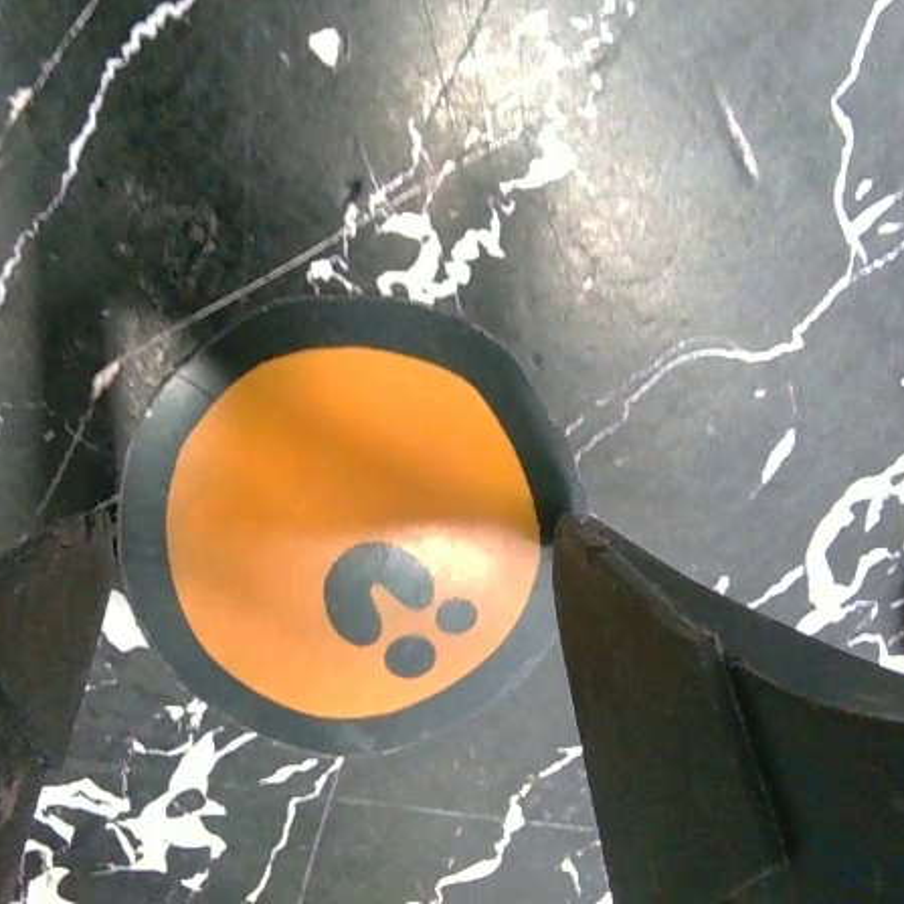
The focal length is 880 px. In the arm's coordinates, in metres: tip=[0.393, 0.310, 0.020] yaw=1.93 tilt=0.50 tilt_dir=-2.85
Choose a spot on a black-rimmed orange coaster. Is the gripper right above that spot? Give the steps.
Black-rimmed orange coaster: pixel (348, 490)
Going straight down, the gripper lands at: (325, 531)
Offset right in the picture ≈ 0.004 m
Offset up in the picture ≈ 0.008 m
Picture right, in the arm's axes = (cos(yaw), sin(yaw)) = (cos(1.93), sin(1.93)) = (-0.352, 0.936)
Picture up, in the arm's axes = (-sin(yaw), cos(yaw)) = (-0.936, -0.352)
Move = offset right × picture right + offset up × picture up = 0.004 × (-0.352, 0.936) + 0.008 × (-0.936, -0.352) = (-0.009, 0.001) m
New position = tip + move = (0.393, 0.310) + (-0.009, 0.001) = (0.384, 0.311) m
Distance to move = √((-0.009)² + 0.001²) = 0.009 m
Lined up (within 0.02 m)? 0.009 < 0.02, so yes
